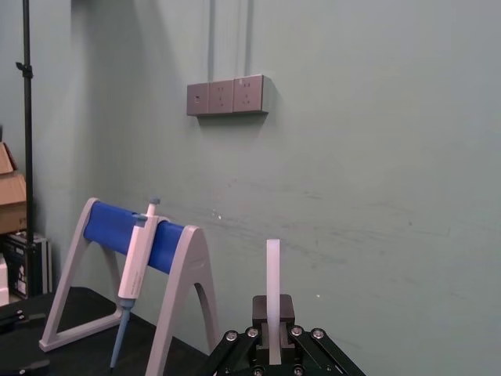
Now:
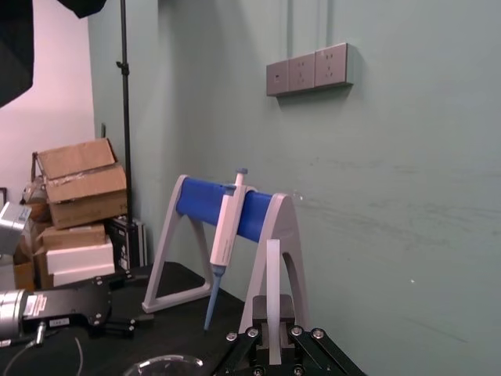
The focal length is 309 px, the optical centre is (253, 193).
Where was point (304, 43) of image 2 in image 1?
[224, 69]
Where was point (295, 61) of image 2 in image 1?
[215, 85]
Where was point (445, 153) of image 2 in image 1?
[344, 183]
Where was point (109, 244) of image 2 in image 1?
[3, 265]
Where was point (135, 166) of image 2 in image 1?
[39, 175]
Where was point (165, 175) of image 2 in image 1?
[76, 187]
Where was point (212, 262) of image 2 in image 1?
[120, 295]
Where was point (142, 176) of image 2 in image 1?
[47, 187]
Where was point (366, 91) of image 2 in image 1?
[280, 120]
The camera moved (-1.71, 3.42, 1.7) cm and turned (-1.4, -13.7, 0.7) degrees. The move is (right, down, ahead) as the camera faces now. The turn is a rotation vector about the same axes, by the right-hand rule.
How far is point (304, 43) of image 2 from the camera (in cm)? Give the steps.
In image 1: (224, 69)
Lens distortion: small
Corrected for the turn = (224, 69) rotated by (1.4, 13.7, -0.7) degrees = (297, 59)
Disparity in y = 59 - 43 = 16 px
Pixels from centre = 59 - 193 = -134 px
Depth = (focal length · move down - pixels from centre · move ahead) / disparity = (309 · 3.42 - (-134) · 1.7) / 16 = (1056.78 - (-227.8)) / 16 = 1284.58 / 16 = 80.3 cm
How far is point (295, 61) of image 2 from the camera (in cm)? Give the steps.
In image 1: (215, 85)
Lens distortion: small
Corrected for the turn = (215, 85) rotated by (1.4, 13.7, -0.7) degrees = (288, 77)
Disparity in y = 77 - 61 = 16 px
Pixels from centre = 77 - 193 = -116 px
Depth = (focal length · move down - pixels from centre · move ahead) / disparity = (309 · 3.42 - (-116) · 1.7) / 16 = (1056.78 - (-197.2)) / 16 = 1253.98 / 16 = 78.4 cm
